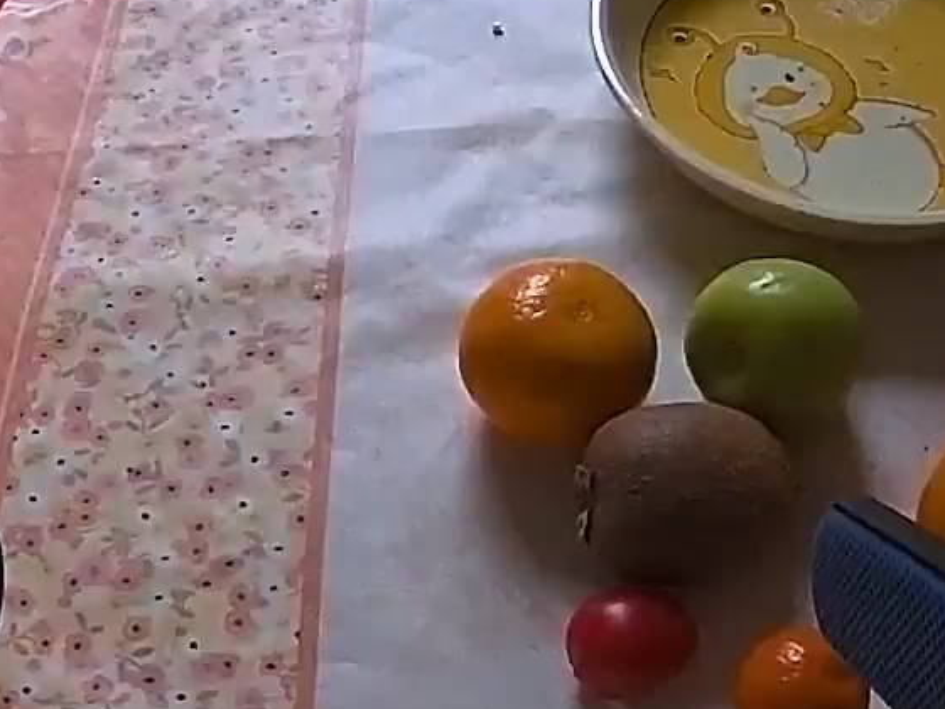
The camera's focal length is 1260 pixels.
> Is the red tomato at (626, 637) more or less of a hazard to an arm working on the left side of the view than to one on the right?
less
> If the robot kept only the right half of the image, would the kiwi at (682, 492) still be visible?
yes
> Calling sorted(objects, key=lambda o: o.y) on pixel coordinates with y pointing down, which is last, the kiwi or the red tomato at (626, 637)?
the red tomato
